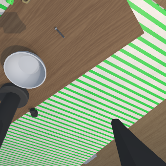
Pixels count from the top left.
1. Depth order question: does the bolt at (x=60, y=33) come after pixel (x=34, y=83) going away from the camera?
No.
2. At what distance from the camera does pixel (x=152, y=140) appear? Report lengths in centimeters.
219.6 cm.
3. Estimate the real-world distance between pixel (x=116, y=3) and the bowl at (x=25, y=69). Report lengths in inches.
10.5 in.
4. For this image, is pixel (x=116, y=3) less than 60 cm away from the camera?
Yes.
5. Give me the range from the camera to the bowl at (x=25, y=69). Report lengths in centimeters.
36.4 cm.
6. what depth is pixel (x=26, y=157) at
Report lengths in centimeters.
64.7 cm.
